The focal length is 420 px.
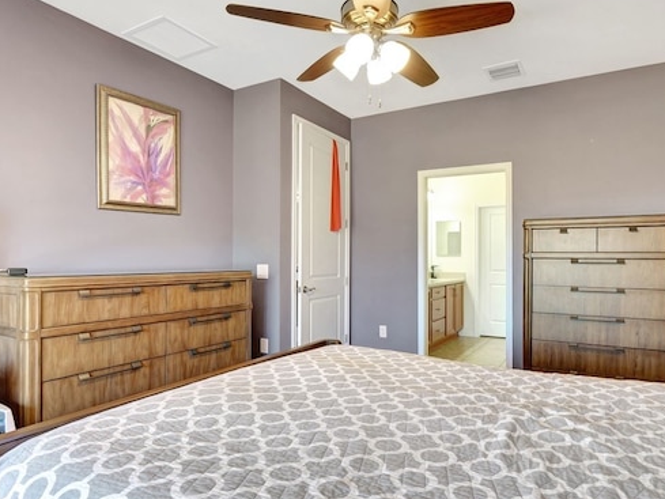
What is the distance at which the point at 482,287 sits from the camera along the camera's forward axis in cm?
617

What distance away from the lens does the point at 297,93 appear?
12.0ft

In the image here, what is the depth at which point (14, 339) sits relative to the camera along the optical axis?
81.6 inches

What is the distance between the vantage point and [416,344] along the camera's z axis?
13.1 feet

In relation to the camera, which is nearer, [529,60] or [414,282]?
[529,60]

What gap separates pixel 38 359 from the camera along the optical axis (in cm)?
204

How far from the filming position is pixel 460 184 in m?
6.28

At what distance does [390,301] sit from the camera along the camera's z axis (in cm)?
413

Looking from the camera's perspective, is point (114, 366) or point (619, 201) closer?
point (114, 366)

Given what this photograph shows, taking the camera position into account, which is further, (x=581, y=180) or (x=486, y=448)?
(x=581, y=180)

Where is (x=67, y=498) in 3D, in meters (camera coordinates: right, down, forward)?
(-0.50, 0.47, 0.82)

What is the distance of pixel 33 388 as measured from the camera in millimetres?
2025

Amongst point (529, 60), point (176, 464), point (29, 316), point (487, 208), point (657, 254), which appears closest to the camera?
point (176, 464)

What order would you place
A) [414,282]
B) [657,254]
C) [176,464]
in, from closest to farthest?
1. [176,464]
2. [657,254]
3. [414,282]

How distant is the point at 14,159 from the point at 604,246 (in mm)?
3618

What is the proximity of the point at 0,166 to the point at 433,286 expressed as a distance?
3999 mm

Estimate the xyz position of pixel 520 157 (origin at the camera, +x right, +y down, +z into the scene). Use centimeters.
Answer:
(163, -80, 352)

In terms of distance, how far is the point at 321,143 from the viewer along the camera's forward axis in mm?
3966

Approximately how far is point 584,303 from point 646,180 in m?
1.13

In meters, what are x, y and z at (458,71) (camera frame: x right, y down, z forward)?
(0.99, -1.38, 3.22)

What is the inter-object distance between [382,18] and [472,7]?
0.40m

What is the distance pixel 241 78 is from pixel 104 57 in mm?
978

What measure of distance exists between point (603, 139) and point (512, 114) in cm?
76
